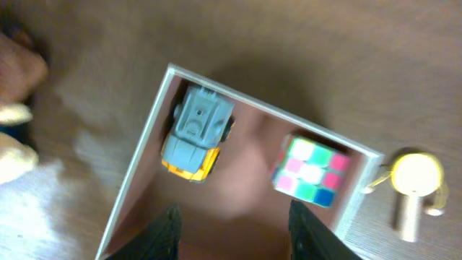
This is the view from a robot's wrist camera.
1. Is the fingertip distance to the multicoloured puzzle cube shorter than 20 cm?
yes
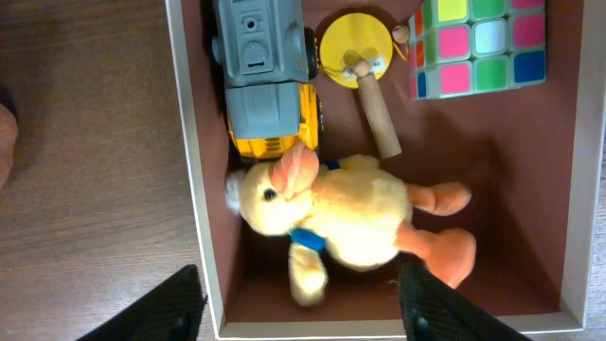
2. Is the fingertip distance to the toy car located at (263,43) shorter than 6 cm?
no
